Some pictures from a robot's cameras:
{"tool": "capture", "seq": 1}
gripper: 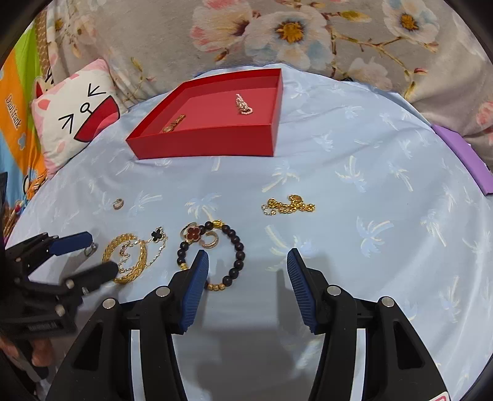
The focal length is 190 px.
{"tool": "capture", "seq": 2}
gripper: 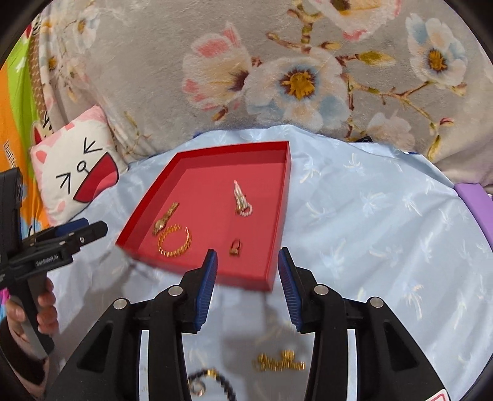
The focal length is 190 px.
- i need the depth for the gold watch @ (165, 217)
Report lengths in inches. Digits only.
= 12.7
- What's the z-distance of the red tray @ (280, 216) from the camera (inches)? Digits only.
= 9.3
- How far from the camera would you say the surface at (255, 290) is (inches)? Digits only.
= 8.3
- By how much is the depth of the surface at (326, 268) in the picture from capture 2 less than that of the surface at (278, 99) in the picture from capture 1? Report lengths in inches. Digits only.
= 2.3
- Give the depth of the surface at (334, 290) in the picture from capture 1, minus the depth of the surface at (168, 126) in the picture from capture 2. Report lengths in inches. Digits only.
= -15.5
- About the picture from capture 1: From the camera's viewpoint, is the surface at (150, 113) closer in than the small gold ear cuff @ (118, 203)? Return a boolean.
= False
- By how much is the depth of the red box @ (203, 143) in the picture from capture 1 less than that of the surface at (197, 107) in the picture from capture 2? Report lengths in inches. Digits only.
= 6.5
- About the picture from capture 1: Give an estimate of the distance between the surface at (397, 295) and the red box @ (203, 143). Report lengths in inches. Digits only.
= 11.0
